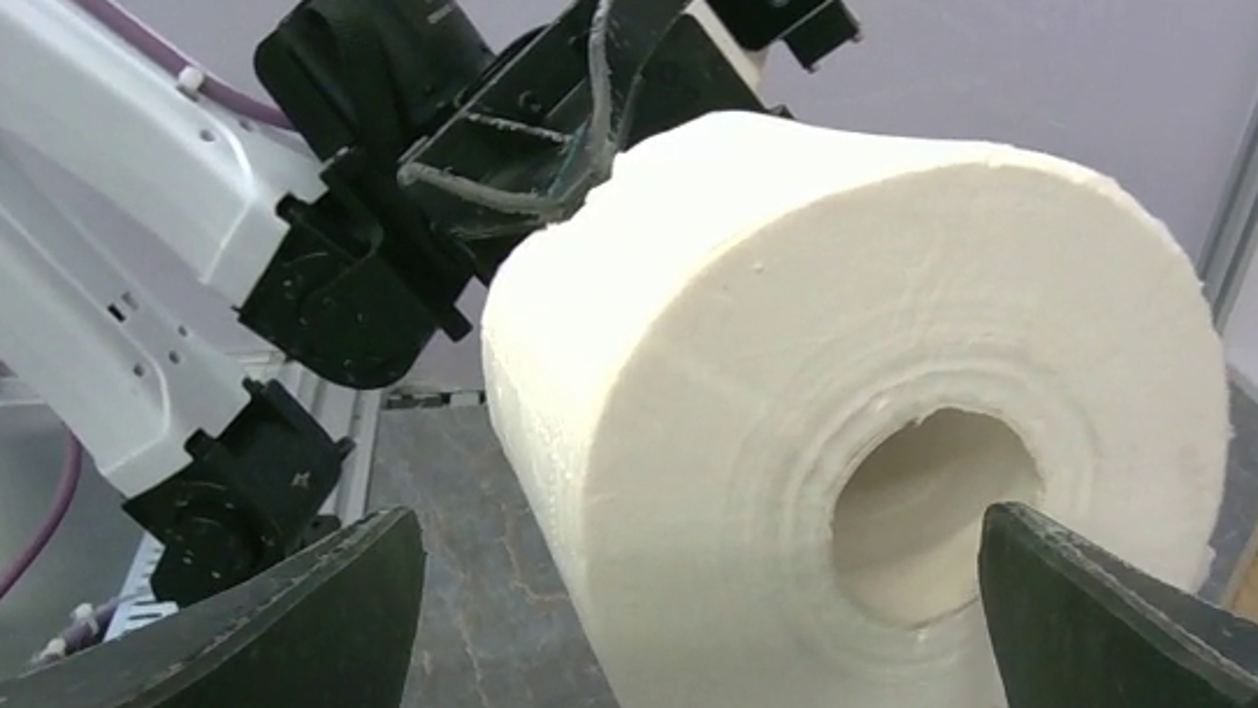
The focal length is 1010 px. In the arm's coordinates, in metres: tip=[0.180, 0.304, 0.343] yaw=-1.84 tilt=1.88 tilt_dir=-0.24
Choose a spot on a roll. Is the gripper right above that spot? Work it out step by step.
Roll: at (848, 335)
Where the gripper would land: (702, 525)
Gap right in the image ≈ 0.016 m
Gap up in the image ≈ 0.000 m
Image right, in the arm's axes = (cos(yaw), sin(yaw)) = (cos(-1.84), sin(-1.84)) = (-0.266, -0.964)
Image up, in the arm's axes = (-sin(yaw), cos(yaw)) = (0.964, -0.266)
Move = gap right × image right + gap up × image up = 0.016 × (-0.266, -0.964) + 0.000 × (0.964, -0.266) = (-0.004, -0.015) m
Target = tip + move = (0.180, 0.304) + (-0.004, -0.015) = (0.176, 0.289) m
Length of the move = √((-0.004)² + (-0.015)²) = 0.016 m
Lined up (within 0.02 m)? 0.016 < 0.02, so yes
